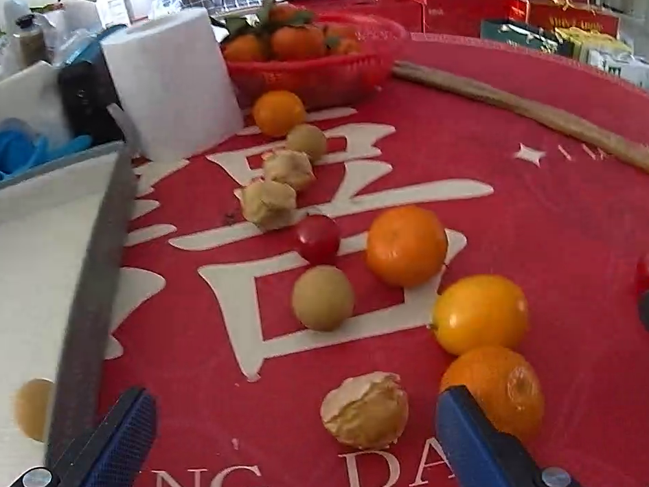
<question>If the robot exchanged the positions of the paper roll and the small red tomato at pixel (319, 235), would the small red tomato at pixel (319, 235) appear on the right or left of the paper roll?</question>
<answer>Left.</answer>
<question>If this were one lens of a stereo pair, which would show the larger disparity between left and right images: the yellow-brown round fruit at pixel (323, 299) or the paper roll?</question>
<answer>The yellow-brown round fruit.</answer>
<question>If someone meant to list the small red tomato at pixel (319, 235) and the paper roll from left to right but mistakenly went right to left, which would they name first, the small red tomato at pixel (319, 235) or the paper roll?</question>
<answer>The small red tomato.</answer>
